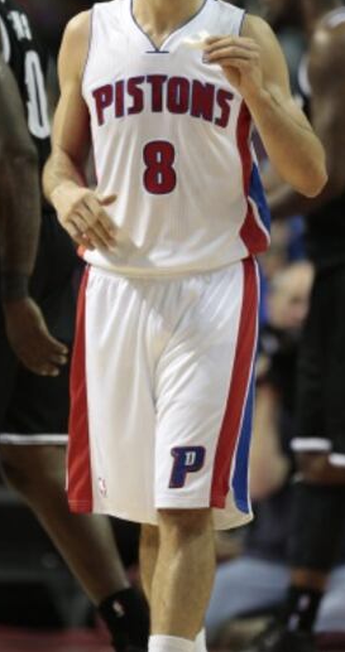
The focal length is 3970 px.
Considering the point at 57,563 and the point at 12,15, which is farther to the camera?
the point at 57,563

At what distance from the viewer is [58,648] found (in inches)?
670

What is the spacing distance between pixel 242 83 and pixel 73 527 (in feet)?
8.07

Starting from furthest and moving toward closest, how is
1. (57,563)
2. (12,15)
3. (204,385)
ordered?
(57,563) → (12,15) → (204,385)

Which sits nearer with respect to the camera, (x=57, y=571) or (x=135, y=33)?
(x=135, y=33)

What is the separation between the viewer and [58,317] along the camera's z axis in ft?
40.1

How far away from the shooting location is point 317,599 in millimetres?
14264

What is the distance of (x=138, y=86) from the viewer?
1008 cm

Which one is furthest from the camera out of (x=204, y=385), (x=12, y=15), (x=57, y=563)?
(x=57, y=563)

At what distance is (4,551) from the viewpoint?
60.9ft

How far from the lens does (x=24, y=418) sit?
1205cm

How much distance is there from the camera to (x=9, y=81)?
1111 cm

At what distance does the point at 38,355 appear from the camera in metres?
11.0

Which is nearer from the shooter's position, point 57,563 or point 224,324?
point 224,324

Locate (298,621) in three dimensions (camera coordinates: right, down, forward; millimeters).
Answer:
(450, 1053, 14147)

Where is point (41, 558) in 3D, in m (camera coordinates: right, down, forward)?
(-0.61, 1.08, 18.47)

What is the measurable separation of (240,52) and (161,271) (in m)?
0.76

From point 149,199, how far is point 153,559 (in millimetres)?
1075

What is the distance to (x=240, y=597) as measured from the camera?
16968mm

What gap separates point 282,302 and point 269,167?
2.55 metres

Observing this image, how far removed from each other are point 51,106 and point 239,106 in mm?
6228

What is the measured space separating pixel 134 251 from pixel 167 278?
110 mm

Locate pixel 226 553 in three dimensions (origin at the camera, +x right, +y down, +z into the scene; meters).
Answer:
(0.25, 1.04, 18.17)
